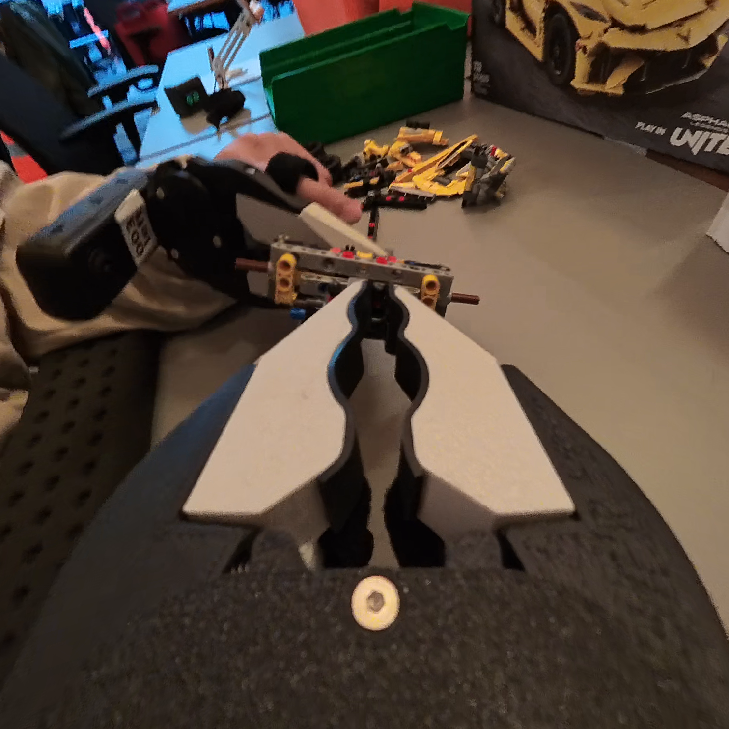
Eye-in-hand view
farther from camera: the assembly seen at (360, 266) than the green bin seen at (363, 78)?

no

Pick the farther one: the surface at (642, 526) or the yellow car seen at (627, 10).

yellow car seen at (627, 10)

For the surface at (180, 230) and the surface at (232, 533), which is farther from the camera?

surface at (180, 230)

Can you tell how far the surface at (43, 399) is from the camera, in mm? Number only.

319

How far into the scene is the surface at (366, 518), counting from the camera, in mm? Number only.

223

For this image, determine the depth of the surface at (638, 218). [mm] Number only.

316

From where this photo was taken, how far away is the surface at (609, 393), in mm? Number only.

231

